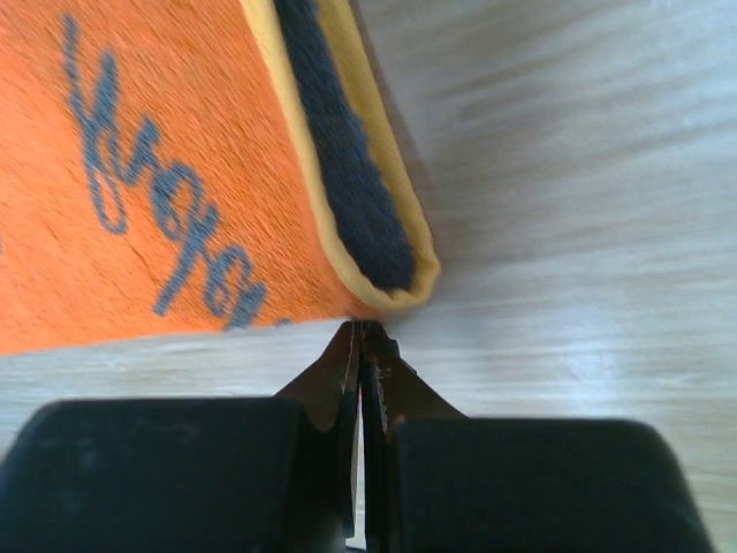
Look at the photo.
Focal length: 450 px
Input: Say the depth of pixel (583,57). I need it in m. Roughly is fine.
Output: 0.08
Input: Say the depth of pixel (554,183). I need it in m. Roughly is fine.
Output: 0.10
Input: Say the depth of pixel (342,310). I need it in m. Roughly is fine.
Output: 0.15
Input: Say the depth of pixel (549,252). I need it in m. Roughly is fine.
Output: 0.11
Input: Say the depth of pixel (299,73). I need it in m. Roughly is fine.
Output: 0.10
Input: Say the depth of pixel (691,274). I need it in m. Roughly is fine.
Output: 0.10
